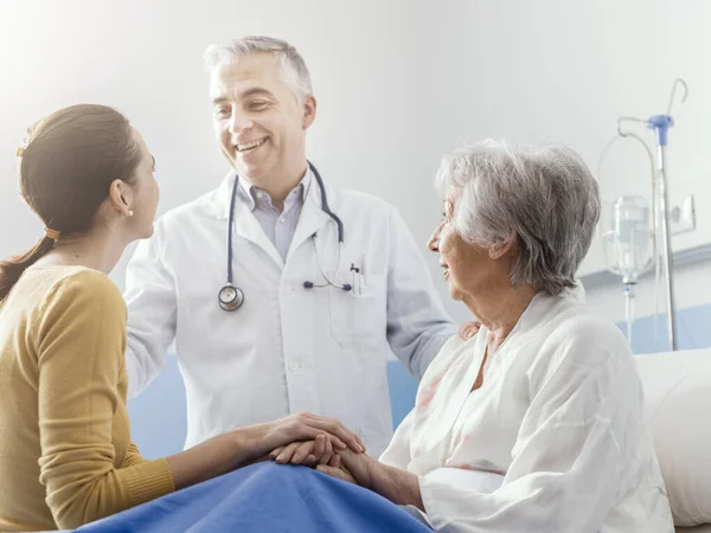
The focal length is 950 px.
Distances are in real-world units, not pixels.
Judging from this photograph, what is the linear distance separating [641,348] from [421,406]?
116 cm

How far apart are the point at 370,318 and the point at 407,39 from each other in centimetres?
136

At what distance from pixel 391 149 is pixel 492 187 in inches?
72.6

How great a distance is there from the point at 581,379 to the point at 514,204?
1.10 ft

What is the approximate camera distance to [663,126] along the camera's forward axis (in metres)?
2.45

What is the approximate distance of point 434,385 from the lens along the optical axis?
1.78 m

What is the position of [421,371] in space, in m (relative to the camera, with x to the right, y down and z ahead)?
(0.17, 0.27, 2.47)

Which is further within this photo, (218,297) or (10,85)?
(10,85)

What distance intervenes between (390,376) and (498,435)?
5.79 feet

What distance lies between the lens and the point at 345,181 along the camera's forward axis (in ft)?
11.0

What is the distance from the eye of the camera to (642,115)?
107 inches

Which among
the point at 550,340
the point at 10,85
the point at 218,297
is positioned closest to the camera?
the point at 550,340

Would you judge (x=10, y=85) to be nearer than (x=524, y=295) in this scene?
No

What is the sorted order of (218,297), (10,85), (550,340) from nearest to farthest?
(550,340)
(218,297)
(10,85)

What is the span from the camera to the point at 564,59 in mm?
2994

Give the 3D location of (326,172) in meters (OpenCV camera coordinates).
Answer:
(-0.10, -0.33, 3.33)

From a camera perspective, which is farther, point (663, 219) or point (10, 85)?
point (10, 85)

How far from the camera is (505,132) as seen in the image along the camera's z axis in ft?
10.5

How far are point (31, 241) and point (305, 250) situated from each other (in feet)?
3.84

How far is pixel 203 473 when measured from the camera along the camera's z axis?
4.54 ft

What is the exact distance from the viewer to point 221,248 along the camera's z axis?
98.5 inches

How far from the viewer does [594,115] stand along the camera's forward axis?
288cm

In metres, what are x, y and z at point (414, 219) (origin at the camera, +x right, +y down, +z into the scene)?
(0.21, -0.17, 3.36)
